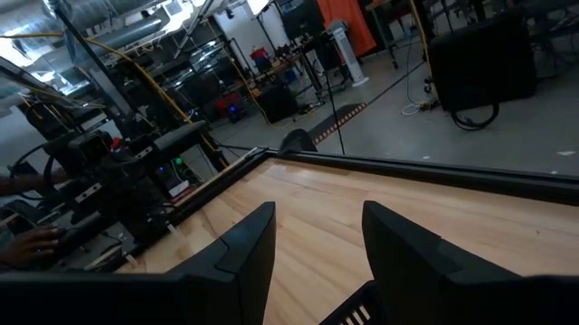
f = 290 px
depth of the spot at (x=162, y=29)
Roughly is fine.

4.6 m

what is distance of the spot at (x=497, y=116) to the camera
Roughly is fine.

2.0 m

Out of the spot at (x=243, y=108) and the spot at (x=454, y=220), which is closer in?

the spot at (x=454, y=220)

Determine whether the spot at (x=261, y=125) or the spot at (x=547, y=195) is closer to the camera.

the spot at (x=547, y=195)

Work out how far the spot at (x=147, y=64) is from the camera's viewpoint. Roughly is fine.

1.4 m

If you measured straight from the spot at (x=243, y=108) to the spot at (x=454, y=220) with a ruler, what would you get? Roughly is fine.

6.0 m

